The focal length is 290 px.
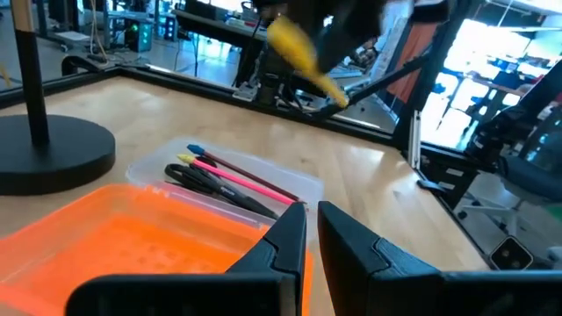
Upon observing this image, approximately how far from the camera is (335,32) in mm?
224

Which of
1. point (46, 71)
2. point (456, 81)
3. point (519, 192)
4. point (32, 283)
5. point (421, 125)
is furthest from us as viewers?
point (456, 81)

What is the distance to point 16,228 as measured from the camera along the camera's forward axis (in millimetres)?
245

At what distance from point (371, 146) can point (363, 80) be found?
0.66 metres

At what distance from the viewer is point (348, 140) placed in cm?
69.3

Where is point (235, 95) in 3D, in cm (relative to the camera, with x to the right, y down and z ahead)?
(-12.2, -16.8, 72.9)

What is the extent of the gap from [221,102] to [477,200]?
262.8 cm

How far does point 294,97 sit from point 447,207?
44.9 centimetres

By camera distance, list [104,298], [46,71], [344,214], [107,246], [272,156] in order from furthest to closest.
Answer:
1. [46,71]
2. [272,156]
3. [107,246]
4. [344,214]
5. [104,298]

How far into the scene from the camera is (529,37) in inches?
140.09

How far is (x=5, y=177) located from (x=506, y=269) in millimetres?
556

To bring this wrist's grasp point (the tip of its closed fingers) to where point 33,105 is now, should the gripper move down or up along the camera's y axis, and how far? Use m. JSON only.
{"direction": "up", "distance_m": 0.078}

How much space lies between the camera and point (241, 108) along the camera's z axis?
2.316 feet

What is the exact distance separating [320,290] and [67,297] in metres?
0.20

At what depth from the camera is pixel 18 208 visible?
0.869ft

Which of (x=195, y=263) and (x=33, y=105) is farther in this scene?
(x=33, y=105)

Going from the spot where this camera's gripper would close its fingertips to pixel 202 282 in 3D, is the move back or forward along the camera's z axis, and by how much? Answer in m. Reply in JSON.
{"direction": "back", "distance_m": 0.074}

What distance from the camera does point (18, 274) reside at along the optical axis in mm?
199

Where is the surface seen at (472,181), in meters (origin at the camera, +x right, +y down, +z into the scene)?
(0.511, 0.055, 0.759)

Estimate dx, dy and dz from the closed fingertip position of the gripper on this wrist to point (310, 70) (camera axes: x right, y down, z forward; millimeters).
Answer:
(12, -92, 120)

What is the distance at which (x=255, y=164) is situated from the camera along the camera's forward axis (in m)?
0.40

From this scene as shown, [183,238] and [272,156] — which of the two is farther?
[272,156]

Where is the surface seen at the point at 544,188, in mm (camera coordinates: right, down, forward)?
(1545, 163, 1661)

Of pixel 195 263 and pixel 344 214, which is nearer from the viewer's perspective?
pixel 344 214

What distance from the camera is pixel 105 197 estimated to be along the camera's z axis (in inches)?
10.79

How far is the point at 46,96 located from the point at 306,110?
54.0 centimetres

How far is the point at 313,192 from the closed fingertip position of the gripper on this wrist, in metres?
0.28
